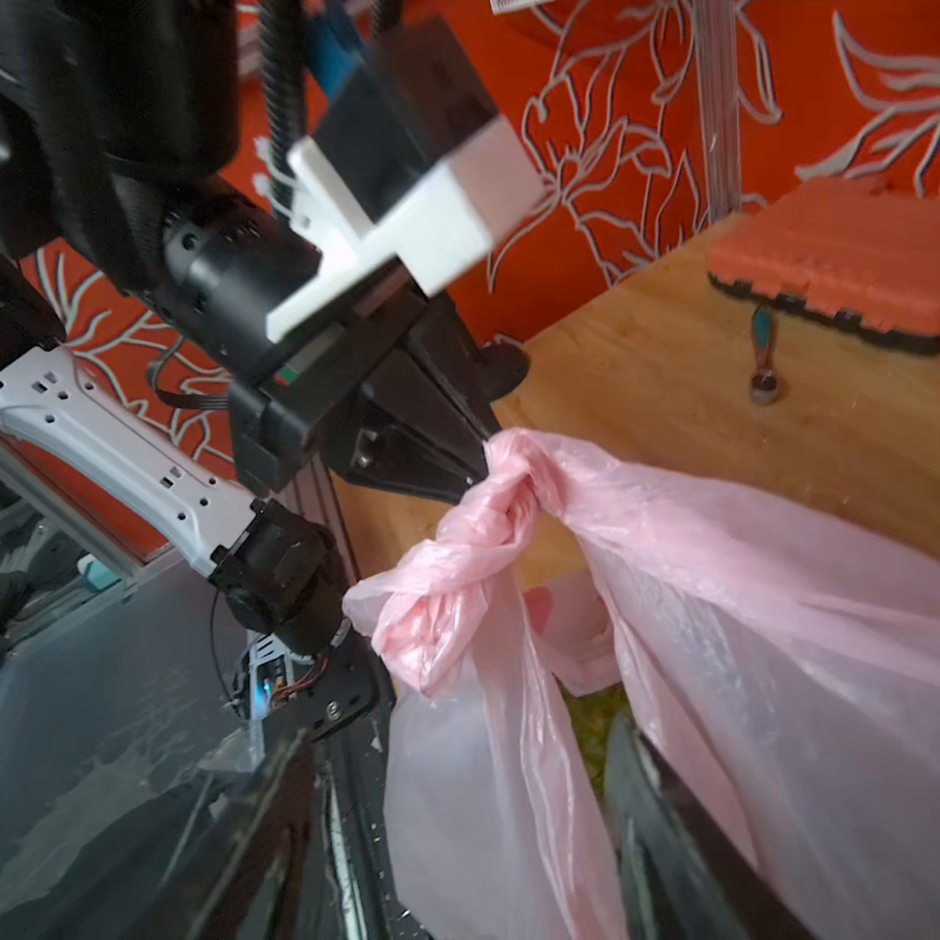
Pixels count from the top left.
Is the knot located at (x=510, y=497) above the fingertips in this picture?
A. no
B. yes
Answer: B
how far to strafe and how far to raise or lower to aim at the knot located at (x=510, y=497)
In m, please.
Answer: Right: 0.013m, up: 0.009m
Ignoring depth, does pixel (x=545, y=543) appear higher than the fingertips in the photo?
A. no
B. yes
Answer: B
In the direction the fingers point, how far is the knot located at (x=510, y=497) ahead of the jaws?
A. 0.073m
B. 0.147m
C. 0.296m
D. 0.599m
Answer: A
